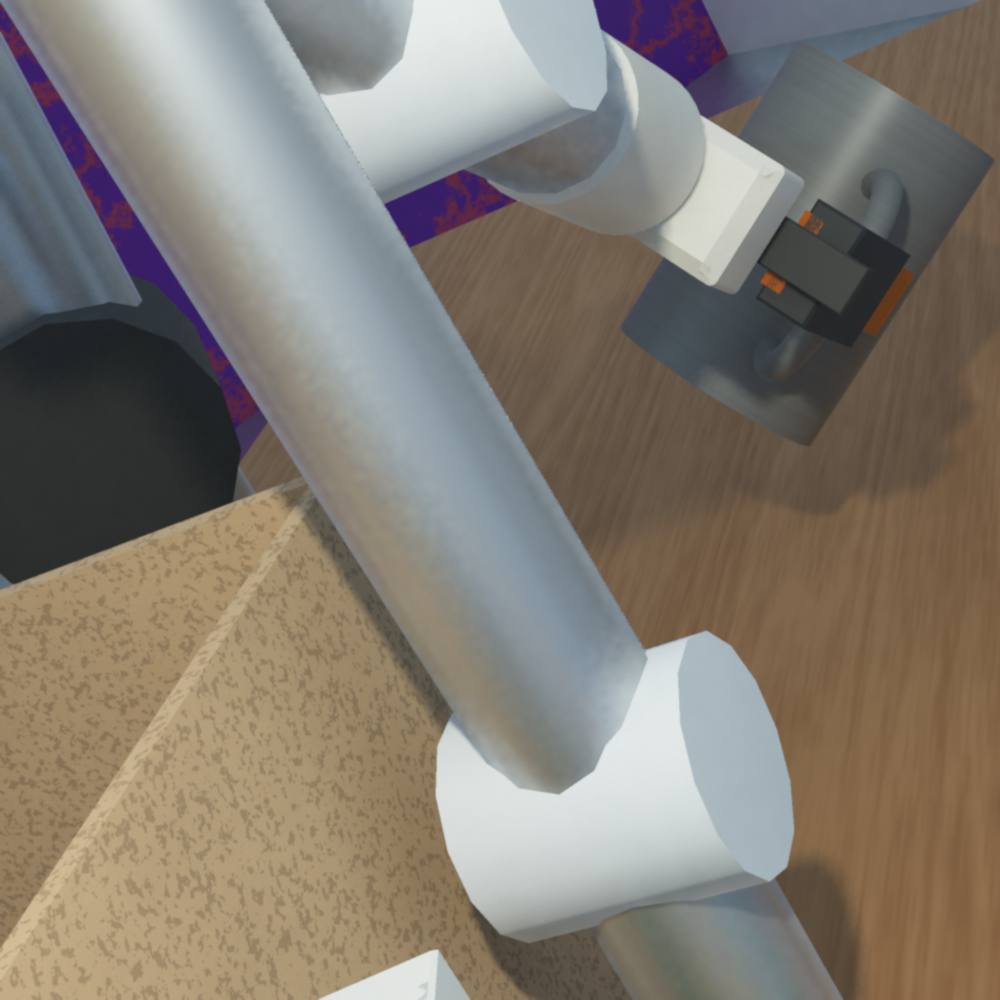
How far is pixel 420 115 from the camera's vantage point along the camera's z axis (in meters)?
0.443

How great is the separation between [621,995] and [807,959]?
84mm

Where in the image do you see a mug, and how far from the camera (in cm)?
(851, 171), 70.8 cm

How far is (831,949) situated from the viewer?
63.9 centimetres

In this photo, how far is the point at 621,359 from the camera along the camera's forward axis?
1.170 meters

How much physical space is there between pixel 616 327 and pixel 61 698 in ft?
2.263

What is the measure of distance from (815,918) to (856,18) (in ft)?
12.773

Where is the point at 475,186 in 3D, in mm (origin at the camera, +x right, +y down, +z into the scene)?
(-49, -628, 4364)

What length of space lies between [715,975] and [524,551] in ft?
0.356

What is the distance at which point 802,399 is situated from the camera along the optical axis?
28.77 inches

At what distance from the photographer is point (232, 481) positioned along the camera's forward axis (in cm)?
79.3

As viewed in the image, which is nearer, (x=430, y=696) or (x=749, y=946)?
(x=749, y=946)

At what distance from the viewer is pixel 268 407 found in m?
0.426

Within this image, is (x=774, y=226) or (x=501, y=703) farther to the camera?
(x=774, y=226)

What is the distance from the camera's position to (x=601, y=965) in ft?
1.818

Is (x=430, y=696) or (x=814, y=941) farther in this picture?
(x=814, y=941)

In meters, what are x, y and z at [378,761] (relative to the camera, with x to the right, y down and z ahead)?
(-0.027, 0.059, 0.492)

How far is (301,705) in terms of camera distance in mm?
472
